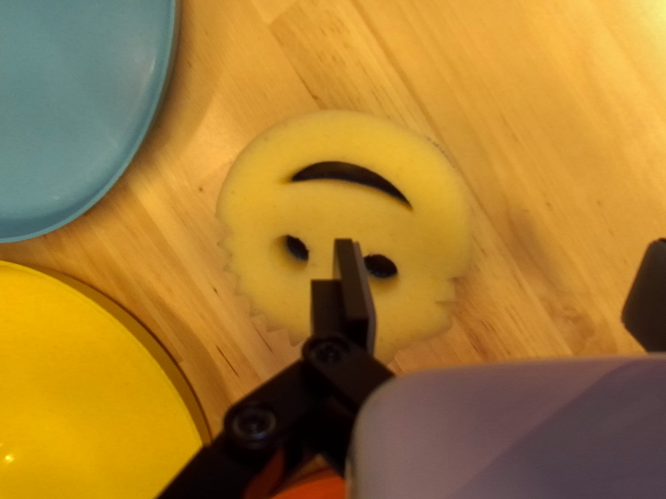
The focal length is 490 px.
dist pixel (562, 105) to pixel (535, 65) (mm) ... 19
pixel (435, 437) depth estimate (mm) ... 69
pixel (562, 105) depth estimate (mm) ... 201
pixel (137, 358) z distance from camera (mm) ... 272
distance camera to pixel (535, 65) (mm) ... 200
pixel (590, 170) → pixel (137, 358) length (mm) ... 242
